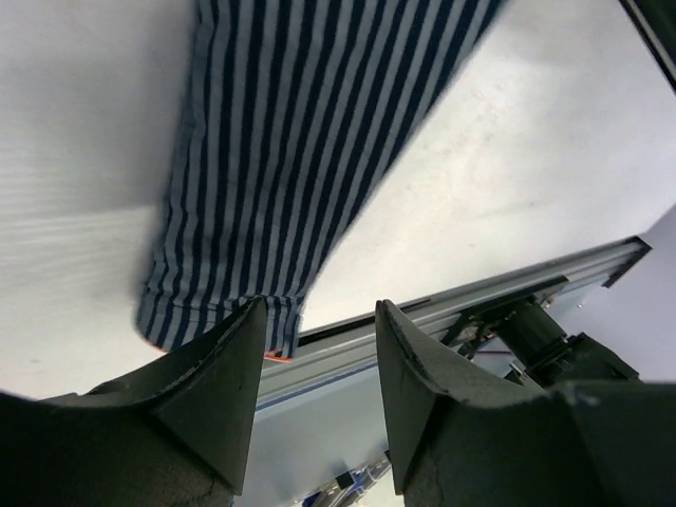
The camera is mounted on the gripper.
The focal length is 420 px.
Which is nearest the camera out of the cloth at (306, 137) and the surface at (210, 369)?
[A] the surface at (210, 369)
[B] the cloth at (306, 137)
A
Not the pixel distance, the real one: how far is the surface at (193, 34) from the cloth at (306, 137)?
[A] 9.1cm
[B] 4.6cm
B
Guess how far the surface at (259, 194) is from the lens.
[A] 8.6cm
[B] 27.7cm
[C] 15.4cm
C
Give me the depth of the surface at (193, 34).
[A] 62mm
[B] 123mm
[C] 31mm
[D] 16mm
B
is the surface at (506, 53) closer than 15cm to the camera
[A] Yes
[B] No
B
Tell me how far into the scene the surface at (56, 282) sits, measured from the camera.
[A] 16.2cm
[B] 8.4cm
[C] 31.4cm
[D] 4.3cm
A
